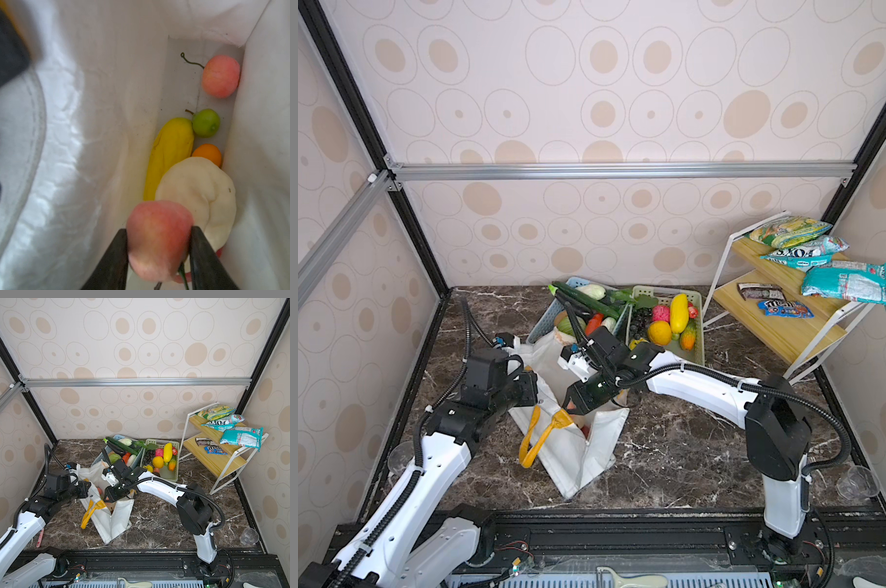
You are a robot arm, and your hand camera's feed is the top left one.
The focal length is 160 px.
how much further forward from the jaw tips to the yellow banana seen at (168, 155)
9.2 centimetres from the fingertips.
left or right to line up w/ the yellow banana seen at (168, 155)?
That's right.
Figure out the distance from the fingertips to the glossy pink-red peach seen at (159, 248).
approx 1.7 centimetres
